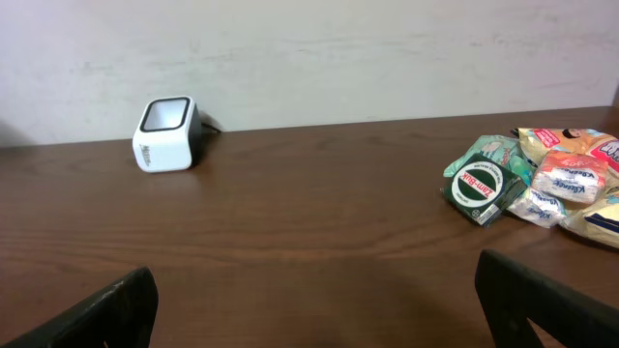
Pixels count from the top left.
What depth does the camera see the spot at pixel 439,201 at? [centimeters]
Answer:
39 cm.
Estimate depth: the spot at pixel 577,223. [centimeters]
Answer:
31 cm.
Depth to the spot at pixel 325,94, please. [centimeters]
Answer:
58 cm.
What's the z-distance of the spot at pixel 401,79 from the camera? [centimeters]
Answer:
56 cm.
Looking at this photo, what's the depth of the spot at pixel 202,130? [centimeters]
Answer:
62 cm.
From the viewpoint of this shot, is the spot at pixel 537,319 under 20 cm away? (Y/N)
Answer:
Y.
